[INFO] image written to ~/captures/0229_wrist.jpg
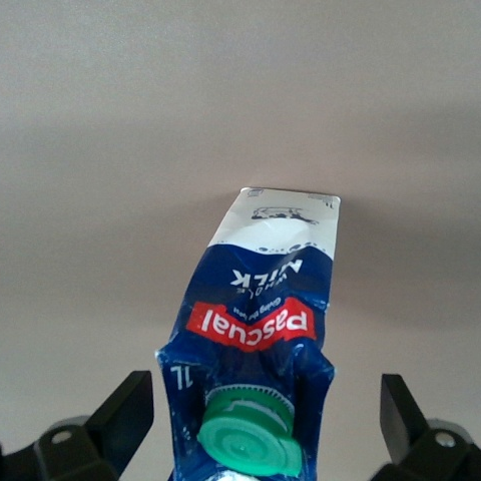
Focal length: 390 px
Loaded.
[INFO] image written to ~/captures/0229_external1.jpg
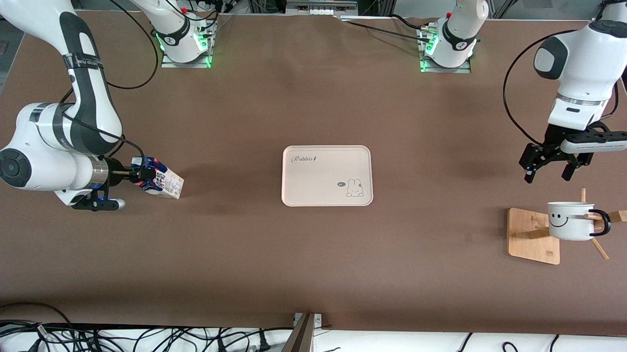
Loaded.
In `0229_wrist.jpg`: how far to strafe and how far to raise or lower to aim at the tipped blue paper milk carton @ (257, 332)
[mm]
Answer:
4 left / 26 up
